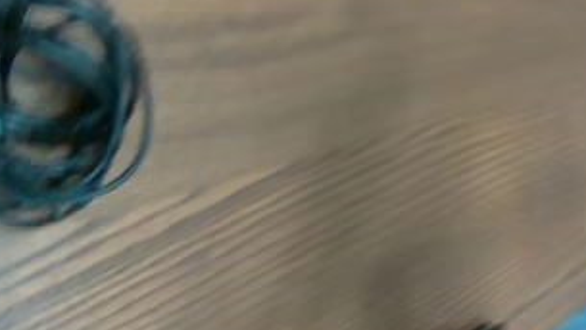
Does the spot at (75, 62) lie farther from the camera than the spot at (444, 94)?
No.
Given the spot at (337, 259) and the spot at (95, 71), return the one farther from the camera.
The spot at (337, 259), it's more distant.
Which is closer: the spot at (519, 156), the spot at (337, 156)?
The spot at (337, 156) is closer.
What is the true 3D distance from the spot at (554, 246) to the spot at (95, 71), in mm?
It comes to 584 millimeters.
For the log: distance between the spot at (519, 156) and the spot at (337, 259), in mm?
~294 millimeters
